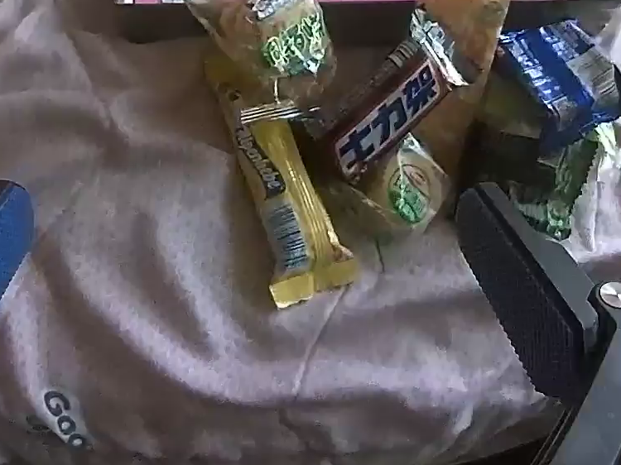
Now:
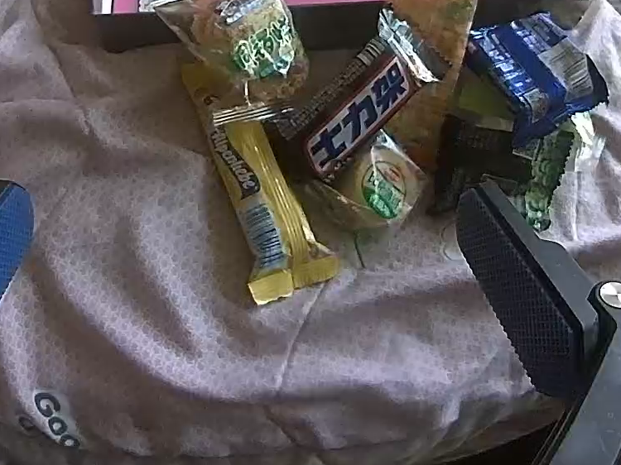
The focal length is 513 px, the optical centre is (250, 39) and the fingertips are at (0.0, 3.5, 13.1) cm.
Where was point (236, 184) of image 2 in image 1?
[260, 183]
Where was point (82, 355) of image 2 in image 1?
[94, 354]
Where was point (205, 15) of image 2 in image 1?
[236, 8]
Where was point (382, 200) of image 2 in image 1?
[407, 204]
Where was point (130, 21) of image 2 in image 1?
[153, 12]
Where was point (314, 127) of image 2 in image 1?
[343, 128]
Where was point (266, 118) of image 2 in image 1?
[293, 117]
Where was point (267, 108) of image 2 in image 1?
[294, 107]
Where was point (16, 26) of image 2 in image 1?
[34, 13]
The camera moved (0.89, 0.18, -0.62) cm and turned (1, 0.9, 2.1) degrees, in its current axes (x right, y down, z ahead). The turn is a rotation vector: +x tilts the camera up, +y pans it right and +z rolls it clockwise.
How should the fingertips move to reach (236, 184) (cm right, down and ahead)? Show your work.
In image 1: (260, 183)
Lens distortion: too large to triangulate
Depth ~ 20.9 cm
Right of the camera ~ -0.6 cm
Down from the camera ~ 6.1 cm
Offset = (right, down, depth) - fingertips = (-0.6, 6.1, 20.9) - (0.0, 3.5, 13.1) = (-0.6, 2.6, 7.8) cm
Between the fingers? no
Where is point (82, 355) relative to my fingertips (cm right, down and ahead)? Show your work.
In image 1: (94, 354)
Lens distortion: too large to triangulate
Depth ~ 17.0 cm
Right of the camera ~ -6.8 cm
Down from the camera ~ 12.7 cm
Offset = (right, down, depth) - fingertips = (-6.8, 12.7, 17.0) - (0.0, 3.5, 13.1) = (-6.8, 9.2, 3.9) cm
Between the fingers? no
